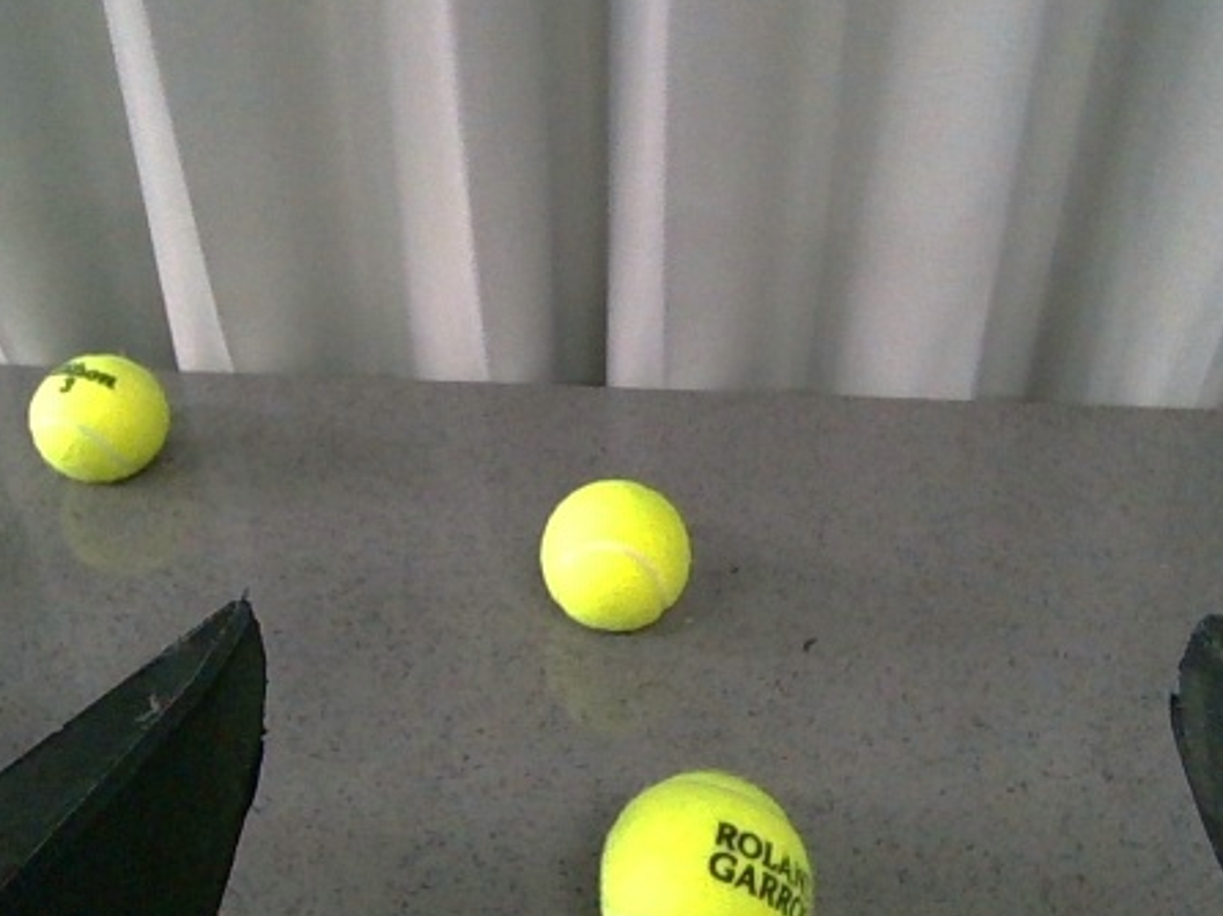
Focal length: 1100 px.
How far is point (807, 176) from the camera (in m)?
0.66
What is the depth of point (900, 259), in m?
0.66
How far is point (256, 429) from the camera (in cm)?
67.2
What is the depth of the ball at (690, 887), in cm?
34.8
